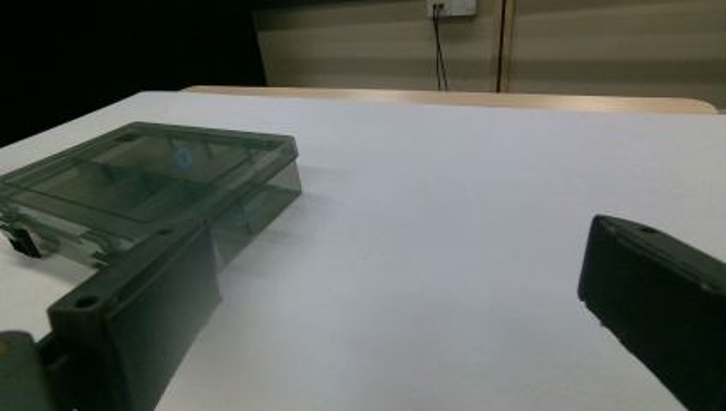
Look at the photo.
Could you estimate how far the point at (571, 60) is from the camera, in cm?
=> About 133.6 centimetres.
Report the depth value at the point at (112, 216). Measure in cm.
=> I'd say 22.3 centimetres.
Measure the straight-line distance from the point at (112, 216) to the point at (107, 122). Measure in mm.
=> The distance is about 389 millimetres.
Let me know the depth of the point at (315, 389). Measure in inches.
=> Looks like 6.4 inches.
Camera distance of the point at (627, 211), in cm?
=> Roughly 22.9 centimetres.
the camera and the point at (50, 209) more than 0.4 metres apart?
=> no
